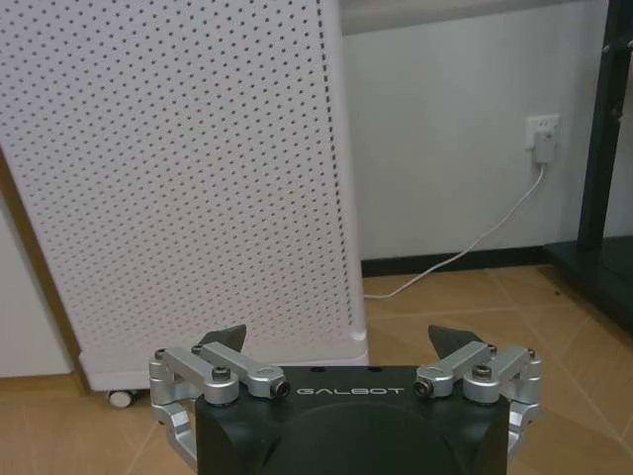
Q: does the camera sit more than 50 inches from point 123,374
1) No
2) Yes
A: 1) No
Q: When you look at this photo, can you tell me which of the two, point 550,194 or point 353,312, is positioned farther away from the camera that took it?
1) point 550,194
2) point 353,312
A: 1) point 550,194
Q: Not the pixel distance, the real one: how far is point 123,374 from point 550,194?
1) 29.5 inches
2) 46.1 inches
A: 2) 46.1 inches
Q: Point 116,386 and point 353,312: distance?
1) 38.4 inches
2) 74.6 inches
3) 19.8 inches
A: 3) 19.8 inches
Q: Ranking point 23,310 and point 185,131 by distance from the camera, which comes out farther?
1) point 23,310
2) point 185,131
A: 1) point 23,310
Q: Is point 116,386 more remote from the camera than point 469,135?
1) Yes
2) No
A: 2) No
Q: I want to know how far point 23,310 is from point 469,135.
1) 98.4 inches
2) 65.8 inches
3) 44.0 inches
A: 3) 44.0 inches
